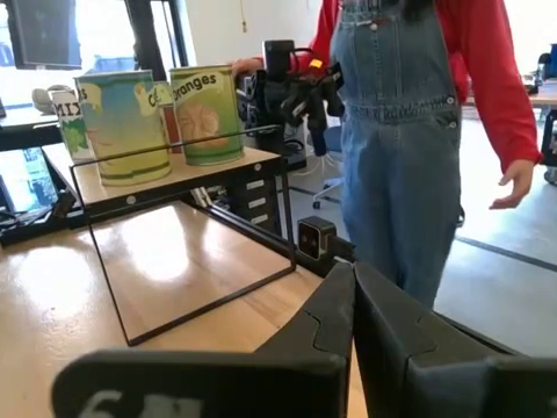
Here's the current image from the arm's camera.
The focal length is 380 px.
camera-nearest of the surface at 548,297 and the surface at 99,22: The surface at 548,297
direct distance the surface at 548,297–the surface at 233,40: 2.53 metres
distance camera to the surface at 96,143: 0.36 metres
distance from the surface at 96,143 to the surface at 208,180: 0.10 metres
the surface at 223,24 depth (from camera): 2.71 metres
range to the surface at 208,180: 0.38 metres
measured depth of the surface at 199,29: 2.65 metres
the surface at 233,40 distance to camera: 2.77 metres
